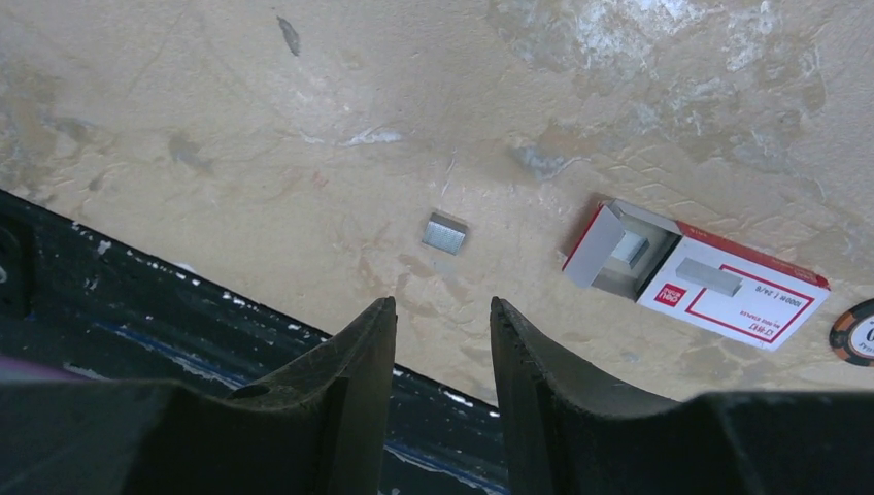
To line up with the red-and-white cardboard box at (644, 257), the gripper must shift right.
Along the gripper's pointing direction, the red-and-white cardboard box lies ahead of the fingertips by 0.049 m.
